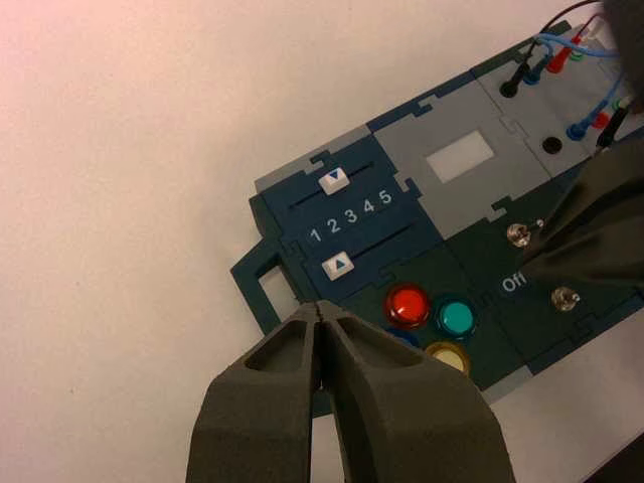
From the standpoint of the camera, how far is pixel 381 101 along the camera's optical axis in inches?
17.61

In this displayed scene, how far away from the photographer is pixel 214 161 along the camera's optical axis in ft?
1.382

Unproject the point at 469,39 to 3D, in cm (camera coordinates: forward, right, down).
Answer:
(47.1, 15.4, -21.3)

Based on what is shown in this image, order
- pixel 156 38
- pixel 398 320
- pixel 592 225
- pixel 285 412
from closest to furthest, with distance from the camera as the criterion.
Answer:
1. pixel 285 412
2. pixel 592 225
3. pixel 398 320
4. pixel 156 38

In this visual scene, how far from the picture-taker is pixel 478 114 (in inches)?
13.94

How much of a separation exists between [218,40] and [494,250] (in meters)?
0.346

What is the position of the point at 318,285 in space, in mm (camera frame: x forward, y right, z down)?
(310, -3, 31)

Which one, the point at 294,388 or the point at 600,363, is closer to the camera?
the point at 294,388

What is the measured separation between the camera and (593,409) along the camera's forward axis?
38.5 cm

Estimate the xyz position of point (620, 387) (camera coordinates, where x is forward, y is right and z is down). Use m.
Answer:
(0.390, 0.255, 0.126)

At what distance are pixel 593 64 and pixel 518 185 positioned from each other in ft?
0.416

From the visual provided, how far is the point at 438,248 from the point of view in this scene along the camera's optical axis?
0.323 meters

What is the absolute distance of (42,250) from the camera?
1.276ft

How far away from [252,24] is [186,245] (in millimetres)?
250

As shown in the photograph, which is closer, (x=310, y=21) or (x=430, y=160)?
(x=430, y=160)

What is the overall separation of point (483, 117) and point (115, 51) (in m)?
0.373

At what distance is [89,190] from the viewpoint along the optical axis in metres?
0.406

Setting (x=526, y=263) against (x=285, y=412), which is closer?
(x=285, y=412)

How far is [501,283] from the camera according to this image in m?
0.320

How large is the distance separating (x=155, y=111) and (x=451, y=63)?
12.12 inches

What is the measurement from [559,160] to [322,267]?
201 mm

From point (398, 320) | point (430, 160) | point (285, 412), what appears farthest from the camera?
point (430, 160)

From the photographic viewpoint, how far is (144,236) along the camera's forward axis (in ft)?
1.306
